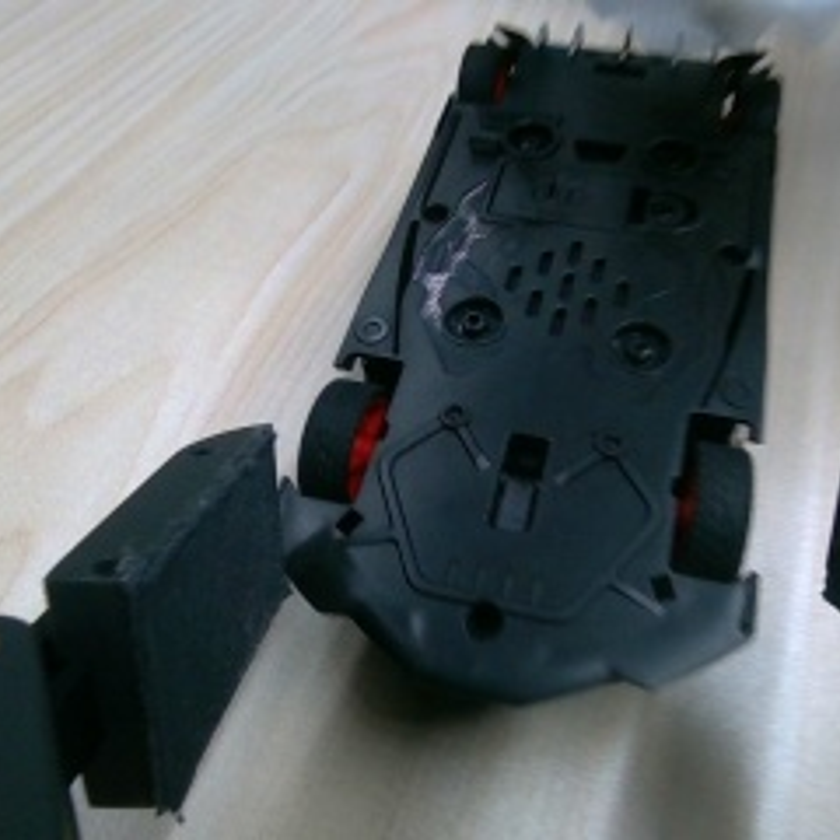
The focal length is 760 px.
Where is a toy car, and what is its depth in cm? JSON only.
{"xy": [519, 505], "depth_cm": 9.7}
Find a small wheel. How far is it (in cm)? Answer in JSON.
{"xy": [348, 414], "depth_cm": 10.1}
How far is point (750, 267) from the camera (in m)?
0.117
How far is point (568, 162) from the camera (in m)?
0.134
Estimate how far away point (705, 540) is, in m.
0.094
